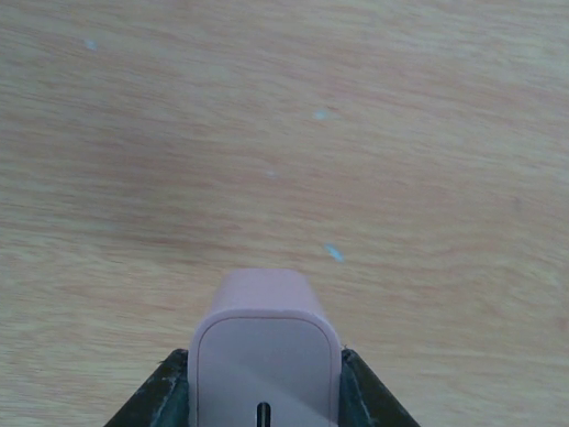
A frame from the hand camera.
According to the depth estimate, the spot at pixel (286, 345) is 8.1 centimeters from the camera.
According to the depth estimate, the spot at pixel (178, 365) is 8.2 centimeters from the camera.
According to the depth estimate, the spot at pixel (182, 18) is 19.0 centimeters from the camera.
